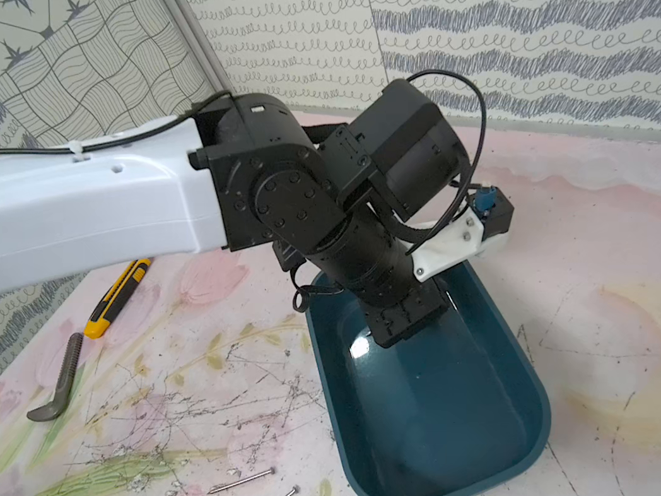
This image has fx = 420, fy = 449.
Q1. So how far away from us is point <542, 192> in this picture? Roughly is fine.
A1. 50 cm.

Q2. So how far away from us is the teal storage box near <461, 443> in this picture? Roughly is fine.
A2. 36 cm.

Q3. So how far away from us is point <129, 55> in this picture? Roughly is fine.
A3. 77 cm.

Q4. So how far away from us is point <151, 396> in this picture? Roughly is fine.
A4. 51 cm.

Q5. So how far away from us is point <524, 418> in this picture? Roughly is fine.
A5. 35 cm.

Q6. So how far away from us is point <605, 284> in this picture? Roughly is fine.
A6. 41 cm.

